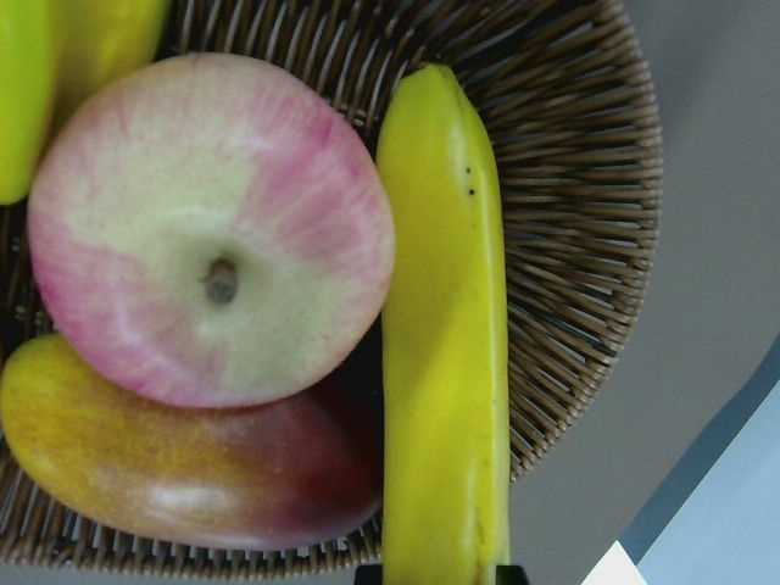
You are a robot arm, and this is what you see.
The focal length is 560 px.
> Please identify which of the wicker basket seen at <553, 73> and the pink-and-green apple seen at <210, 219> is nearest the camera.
The pink-and-green apple, I think.
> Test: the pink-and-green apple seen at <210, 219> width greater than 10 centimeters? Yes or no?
no
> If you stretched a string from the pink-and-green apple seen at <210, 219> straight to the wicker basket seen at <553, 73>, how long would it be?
About 0.106 meters.
